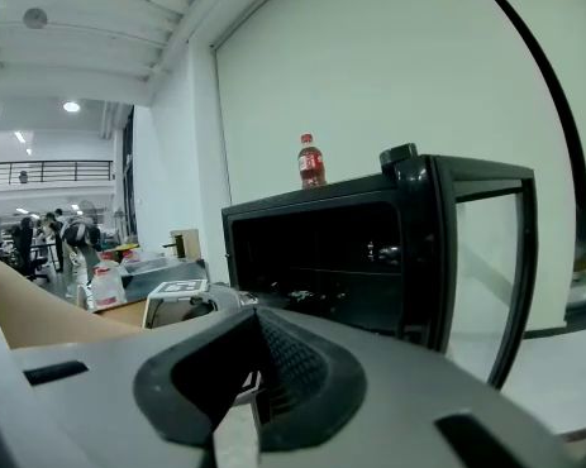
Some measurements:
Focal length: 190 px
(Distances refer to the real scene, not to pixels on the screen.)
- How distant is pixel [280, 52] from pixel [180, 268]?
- 141.2 cm
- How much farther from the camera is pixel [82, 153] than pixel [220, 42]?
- 202.8 cm
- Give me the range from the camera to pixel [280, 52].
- 83.4 cm
